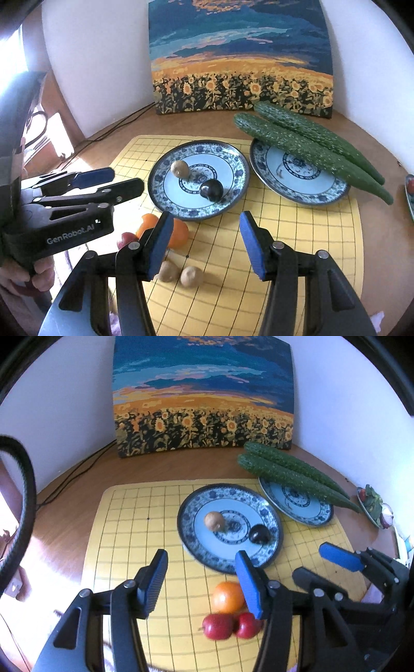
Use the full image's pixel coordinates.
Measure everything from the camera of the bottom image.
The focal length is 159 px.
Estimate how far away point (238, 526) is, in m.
0.22
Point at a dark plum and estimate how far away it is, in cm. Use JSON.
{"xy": [259, 534], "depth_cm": 18.7}
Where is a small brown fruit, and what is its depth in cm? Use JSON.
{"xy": [214, 520], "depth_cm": 19.3}
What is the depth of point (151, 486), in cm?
26.5
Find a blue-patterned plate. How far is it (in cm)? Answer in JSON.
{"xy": [269, 514], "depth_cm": 22.8}
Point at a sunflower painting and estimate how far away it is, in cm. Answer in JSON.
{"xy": [201, 397], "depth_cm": 29.2}
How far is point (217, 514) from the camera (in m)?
0.20
